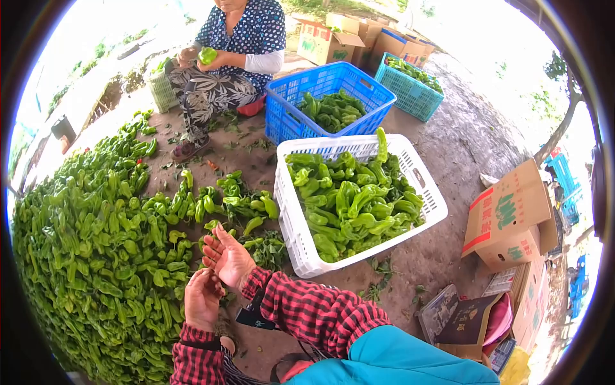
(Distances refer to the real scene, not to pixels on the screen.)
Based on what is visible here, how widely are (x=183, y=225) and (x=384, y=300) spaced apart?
974mm

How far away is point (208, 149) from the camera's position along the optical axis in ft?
3.039

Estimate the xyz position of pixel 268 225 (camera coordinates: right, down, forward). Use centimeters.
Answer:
(-16.2, 13.4, 81.3)

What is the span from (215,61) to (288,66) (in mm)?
1166

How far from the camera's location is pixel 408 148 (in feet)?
2.631

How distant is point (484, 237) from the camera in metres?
0.736

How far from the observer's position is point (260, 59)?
621 millimetres

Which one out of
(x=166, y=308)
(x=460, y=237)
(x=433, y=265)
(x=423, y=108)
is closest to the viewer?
(x=166, y=308)

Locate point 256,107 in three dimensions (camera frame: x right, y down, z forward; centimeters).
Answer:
(-29.6, -49.9, 103.4)

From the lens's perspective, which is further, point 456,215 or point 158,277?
point 456,215

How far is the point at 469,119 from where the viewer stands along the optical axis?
1.753 meters

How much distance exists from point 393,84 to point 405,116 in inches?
11.70

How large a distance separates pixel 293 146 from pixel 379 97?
74.1 centimetres

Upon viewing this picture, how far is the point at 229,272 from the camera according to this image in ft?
1.017

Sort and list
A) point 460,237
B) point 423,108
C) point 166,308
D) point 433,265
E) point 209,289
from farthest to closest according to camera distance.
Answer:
point 423,108 → point 460,237 → point 433,265 → point 166,308 → point 209,289

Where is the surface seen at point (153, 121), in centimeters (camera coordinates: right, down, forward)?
(-106.3, -49.9, 98.4)

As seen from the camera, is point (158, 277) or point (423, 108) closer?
point (158, 277)

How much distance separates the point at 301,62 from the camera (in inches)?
59.98

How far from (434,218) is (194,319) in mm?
818

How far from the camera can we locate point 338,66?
3.279 ft

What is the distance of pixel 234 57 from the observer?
21.86 inches

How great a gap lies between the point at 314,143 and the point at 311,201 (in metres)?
0.199

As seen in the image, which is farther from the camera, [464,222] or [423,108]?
[423,108]
